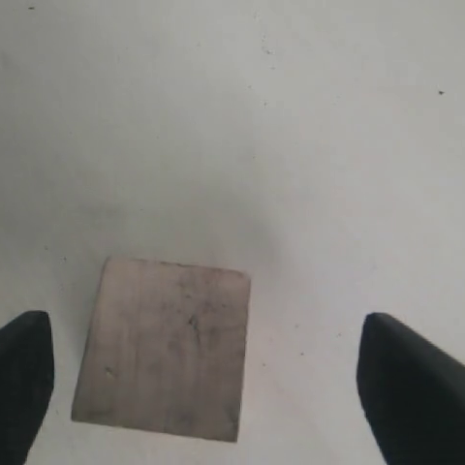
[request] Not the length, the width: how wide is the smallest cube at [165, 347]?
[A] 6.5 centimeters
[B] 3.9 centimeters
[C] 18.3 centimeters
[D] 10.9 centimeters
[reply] B
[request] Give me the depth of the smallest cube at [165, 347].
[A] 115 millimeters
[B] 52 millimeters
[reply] A
